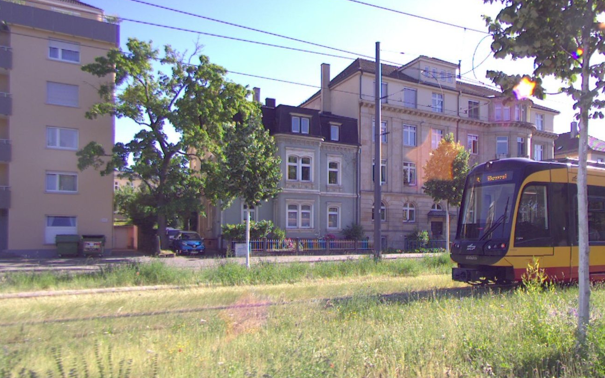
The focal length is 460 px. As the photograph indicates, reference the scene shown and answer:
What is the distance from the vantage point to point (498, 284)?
38.9 feet

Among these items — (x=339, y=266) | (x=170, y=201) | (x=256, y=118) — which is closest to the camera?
(x=339, y=266)

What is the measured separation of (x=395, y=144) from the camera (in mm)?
44574

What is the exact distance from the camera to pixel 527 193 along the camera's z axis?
34.8 feet

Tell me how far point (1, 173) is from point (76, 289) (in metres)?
24.8

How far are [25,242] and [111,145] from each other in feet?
28.2

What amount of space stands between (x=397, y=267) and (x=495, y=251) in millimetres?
6074

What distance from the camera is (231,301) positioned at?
32.4ft

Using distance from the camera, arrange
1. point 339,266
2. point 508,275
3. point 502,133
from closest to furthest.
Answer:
1. point 508,275
2. point 339,266
3. point 502,133

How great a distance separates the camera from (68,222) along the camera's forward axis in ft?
120

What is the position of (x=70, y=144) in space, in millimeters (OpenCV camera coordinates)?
(-15050, -2749, 32614)

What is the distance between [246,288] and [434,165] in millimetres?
13741

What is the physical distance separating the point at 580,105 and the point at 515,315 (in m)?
2.97

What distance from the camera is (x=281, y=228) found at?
3629 centimetres

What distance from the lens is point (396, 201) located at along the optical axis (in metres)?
44.1

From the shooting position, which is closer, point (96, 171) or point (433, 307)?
point (433, 307)

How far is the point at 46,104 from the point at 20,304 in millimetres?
26420

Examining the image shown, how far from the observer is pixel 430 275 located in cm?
1084

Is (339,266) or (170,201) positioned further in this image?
(170,201)

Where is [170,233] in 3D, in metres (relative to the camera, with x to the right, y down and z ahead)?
(-10.47, 3.50, 38.32)

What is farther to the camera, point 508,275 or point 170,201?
point 170,201

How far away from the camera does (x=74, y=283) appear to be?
1271cm

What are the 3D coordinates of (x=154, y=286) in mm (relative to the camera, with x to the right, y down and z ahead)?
(-3854, 2486, 12492)
